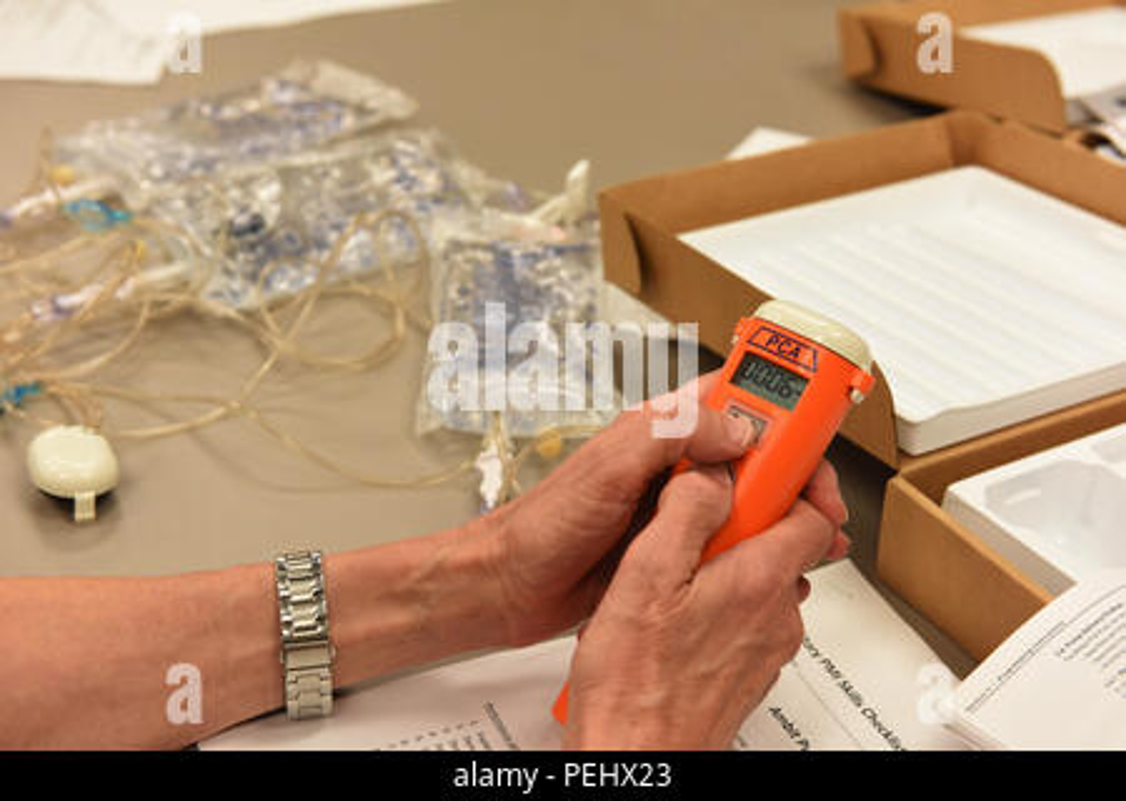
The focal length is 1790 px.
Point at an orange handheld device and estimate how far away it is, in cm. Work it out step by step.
Position in the image: (784, 411)
Opposite edges: (564, 722), (824, 321)
Size in pixels = √((824 − 564)² + (722 − 321)²) = 478 px
Real size ≈ 16.3 cm
Distance from the camera = focal length × real size ÷ size in pixels = 1790 × 16.3 ÷ 478 = 61.0 cm
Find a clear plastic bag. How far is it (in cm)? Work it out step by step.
Position in the image: (321, 209)
Opposite edges: (151, 214), (526, 193)
Size in pixels = √((526 − 151)² + (214 − 193)²) = 376 px
Real size ≈ 19.0 cm
Distance from the camera = focal length × real size ÷ size in pixels = 1790 × 19.0 ÷ 376 = 90.5 cm
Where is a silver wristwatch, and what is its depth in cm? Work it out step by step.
Position in the image: (304, 634)
Opposite edges: (299, 551), (311, 717)
Size in pixels = √((311 − 299)² + (717 − 551)²) = 166 px
Real size ≈ 5.9 cm
Distance from the camera = focal length × real size ÷ size in pixels = 1790 × 5.9 ÷ 166 = 63.6 cm
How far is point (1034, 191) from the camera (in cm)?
84.5
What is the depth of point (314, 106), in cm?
103.1
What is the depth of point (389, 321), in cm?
84.5
